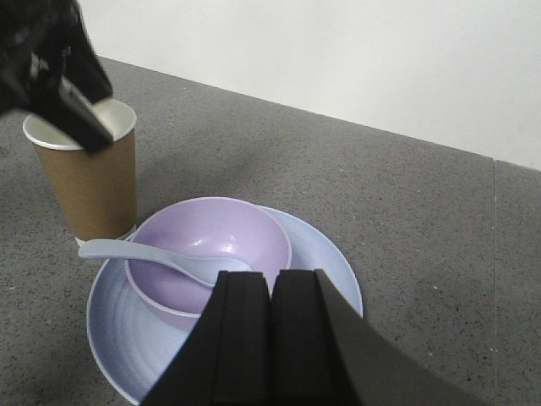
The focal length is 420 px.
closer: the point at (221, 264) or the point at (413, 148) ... the point at (221, 264)
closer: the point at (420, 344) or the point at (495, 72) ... the point at (420, 344)
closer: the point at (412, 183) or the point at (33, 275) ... the point at (33, 275)
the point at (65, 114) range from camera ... 0.260 m
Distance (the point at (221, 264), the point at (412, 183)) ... 0.293 m
